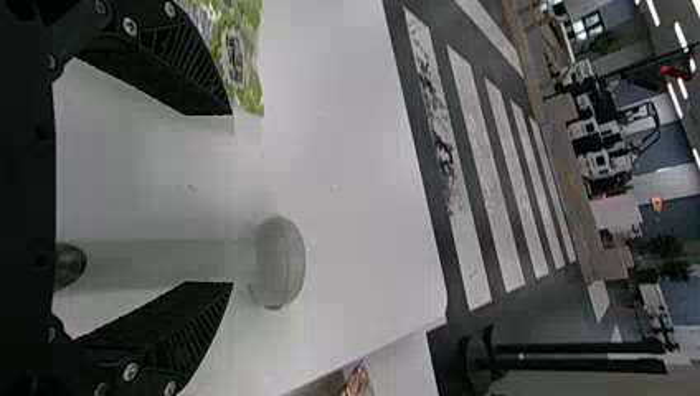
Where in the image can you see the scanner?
(281, 264)

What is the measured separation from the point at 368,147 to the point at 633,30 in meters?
14.887

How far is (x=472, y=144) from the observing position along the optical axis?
10.331ft

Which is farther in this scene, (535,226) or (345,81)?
(535,226)

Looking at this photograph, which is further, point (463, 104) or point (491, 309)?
point (463, 104)

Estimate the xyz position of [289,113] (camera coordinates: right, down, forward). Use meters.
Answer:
(-0.071, -0.090, 0.386)

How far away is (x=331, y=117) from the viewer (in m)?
0.437

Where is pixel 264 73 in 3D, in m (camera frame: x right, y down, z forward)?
(-0.094, -0.128, 0.373)

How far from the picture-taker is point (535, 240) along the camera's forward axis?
3.881 meters

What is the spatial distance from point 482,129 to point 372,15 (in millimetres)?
3118

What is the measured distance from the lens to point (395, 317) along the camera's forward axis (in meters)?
0.434

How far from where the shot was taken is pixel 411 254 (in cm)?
49.6

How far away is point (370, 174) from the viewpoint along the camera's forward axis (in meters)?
0.469

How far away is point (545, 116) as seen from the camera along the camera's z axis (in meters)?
5.942

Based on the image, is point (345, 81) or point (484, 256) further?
point (484, 256)

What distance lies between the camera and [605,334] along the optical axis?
5.626 meters

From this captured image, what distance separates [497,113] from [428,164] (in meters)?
2.170

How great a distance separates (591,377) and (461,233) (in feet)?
3.633
